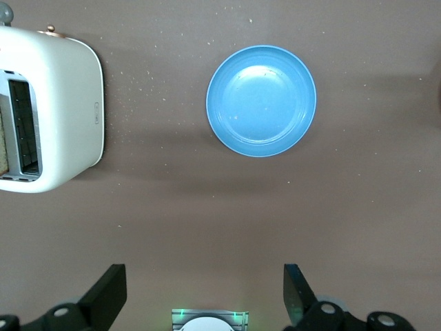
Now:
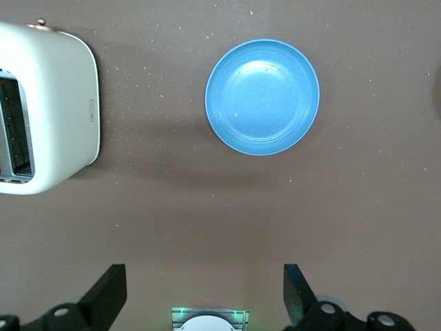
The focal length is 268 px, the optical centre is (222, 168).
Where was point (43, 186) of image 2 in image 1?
[49, 185]
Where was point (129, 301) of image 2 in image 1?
[129, 302]
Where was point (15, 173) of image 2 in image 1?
[23, 172]
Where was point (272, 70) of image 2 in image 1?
[271, 75]
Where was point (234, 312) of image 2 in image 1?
[234, 314]
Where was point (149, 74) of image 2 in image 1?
[152, 78]
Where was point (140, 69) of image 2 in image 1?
[144, 73]
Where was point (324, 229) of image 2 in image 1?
[322, 230]
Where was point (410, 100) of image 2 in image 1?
[403, 104]
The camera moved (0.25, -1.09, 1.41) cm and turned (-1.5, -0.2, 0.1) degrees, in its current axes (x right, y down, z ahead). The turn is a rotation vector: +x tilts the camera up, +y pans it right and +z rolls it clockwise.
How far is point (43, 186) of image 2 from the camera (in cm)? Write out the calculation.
Same point in image 1: (49, 185)
Lens distortion: small
Without the rotation = (49, 185) rotated by (1.5, 0.2, -0.1) degrees = (51, 178)
Parallax in x = 51 − 43 = 8 px, too small to triangulate
Depth by eye ≈ 37.1 cm
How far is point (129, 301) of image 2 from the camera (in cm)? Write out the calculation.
Same point in image 1: (129, 302)
Lens distortion: small
Without the rotation = (129, 302) rotated by (1.5, 0.2, -0.1) degrees = (131, 293)
Parallax in y = 293 − 301 = -8 px, too small to triangulate
Depth by eye ≈ 66.1 cm
